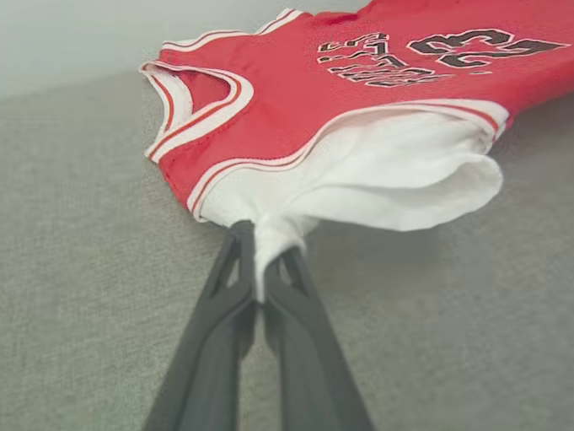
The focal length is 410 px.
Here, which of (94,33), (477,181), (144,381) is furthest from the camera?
(94,33)

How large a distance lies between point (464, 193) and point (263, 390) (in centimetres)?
10.7

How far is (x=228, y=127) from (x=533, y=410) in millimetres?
215

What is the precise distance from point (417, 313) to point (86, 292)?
0.157 meters

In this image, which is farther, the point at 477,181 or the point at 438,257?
the point at 438,257

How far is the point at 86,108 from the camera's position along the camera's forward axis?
33.4 centimetres

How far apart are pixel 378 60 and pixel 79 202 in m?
0.235

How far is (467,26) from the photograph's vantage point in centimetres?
34.9

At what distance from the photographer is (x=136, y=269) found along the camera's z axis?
207 millimetres

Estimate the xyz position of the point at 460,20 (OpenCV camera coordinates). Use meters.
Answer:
(0.156, -0.176, 0.367)

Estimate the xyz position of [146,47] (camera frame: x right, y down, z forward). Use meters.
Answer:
(-0.197, -0.236, 0.563)

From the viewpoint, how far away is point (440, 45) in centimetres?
32.1

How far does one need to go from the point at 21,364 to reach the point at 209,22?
51.3 cm

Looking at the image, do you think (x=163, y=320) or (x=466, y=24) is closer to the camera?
(x=163, y=320)

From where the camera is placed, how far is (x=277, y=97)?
0.287 meters

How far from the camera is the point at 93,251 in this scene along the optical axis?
21.7 centimetres

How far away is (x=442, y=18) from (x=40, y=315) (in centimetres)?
39.1

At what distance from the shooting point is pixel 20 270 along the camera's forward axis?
21.2 centimetres

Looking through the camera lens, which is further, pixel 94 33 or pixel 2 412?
pixel 94 33

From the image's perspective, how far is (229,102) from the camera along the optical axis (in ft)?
0.950

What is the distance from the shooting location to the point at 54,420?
16.1cm

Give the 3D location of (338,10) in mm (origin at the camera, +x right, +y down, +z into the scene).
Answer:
(77, -308, 608)

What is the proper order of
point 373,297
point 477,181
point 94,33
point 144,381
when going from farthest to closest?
1. point 94,33
2. point 373,297
3. point 144,381
4. point 477,181
